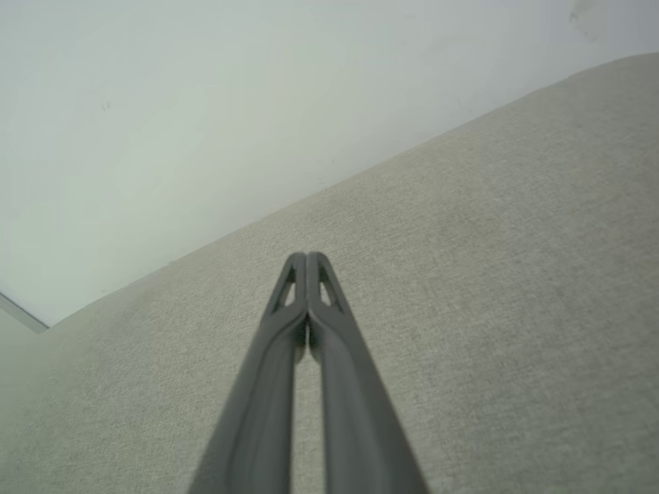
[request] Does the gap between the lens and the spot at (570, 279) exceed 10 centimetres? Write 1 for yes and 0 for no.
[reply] 1
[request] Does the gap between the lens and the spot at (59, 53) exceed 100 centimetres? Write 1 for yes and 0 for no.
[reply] 0
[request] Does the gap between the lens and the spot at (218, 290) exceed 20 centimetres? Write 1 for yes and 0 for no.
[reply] 1
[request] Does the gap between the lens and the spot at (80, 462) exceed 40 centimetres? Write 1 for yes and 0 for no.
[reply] 0
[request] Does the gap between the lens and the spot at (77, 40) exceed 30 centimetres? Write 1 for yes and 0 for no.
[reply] 1
